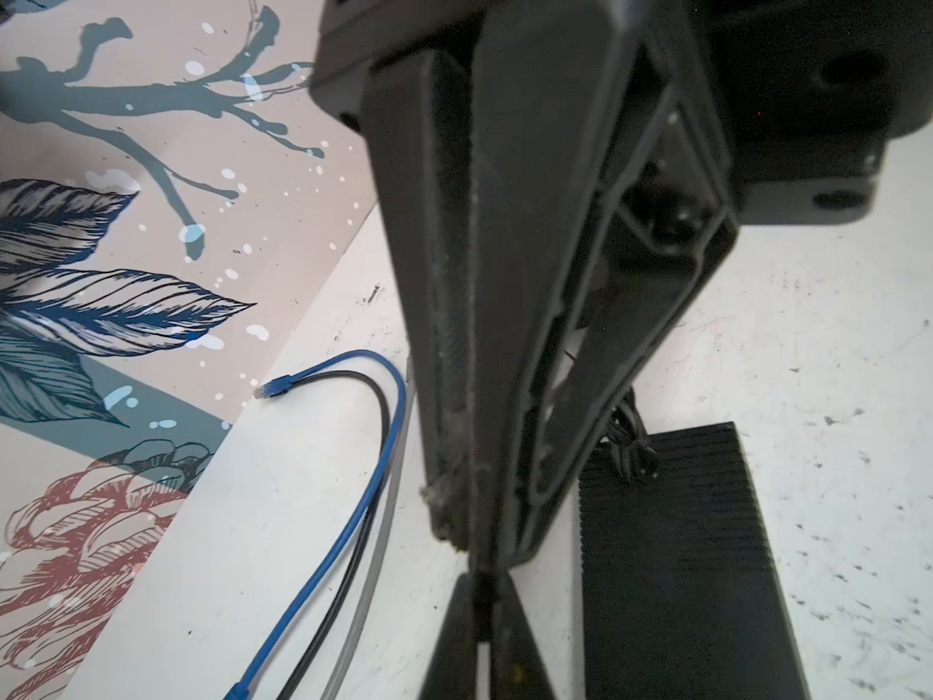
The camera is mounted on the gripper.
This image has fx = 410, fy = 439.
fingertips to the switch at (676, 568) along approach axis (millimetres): 38
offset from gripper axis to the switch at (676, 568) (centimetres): 7.2 to the right / 4.2 down
